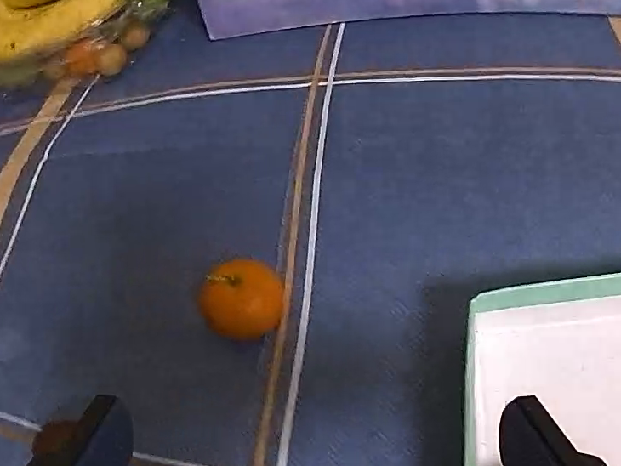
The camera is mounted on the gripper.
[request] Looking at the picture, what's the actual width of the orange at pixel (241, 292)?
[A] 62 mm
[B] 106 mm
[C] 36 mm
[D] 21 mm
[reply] [C] 36 mm
